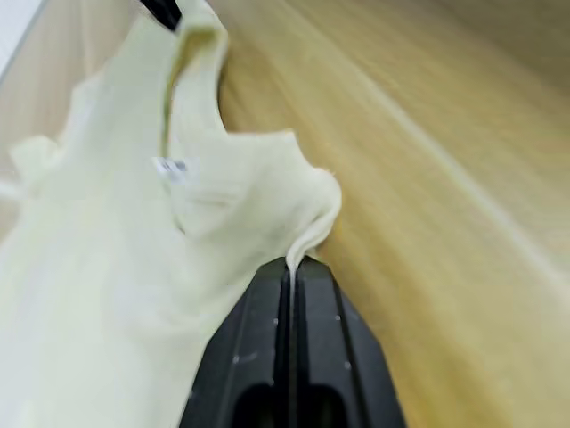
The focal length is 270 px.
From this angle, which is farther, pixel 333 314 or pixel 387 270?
pixel 387 270

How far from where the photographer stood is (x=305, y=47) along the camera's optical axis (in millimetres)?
147

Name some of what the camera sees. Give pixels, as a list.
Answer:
- T-shirt [116,267]

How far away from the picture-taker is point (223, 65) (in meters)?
0.162

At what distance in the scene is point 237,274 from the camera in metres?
0.108

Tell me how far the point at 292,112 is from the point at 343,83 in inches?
1.09

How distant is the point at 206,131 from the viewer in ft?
0.442

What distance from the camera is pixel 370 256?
9.8cm

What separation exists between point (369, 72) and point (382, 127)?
0.104 ft

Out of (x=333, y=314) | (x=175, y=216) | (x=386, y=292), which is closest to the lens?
(x=333, y=314)

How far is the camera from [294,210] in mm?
100

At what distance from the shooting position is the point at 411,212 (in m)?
0.097

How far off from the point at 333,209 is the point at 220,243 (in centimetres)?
4.9

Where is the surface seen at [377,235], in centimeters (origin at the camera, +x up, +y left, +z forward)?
(-0.1, -3.2, 9.9)

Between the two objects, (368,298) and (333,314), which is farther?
(368,298)

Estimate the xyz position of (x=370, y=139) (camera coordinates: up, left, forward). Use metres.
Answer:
(0.039, -0.034, 0.114)

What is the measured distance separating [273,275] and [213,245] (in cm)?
4.8

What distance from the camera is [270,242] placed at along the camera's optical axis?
103mm
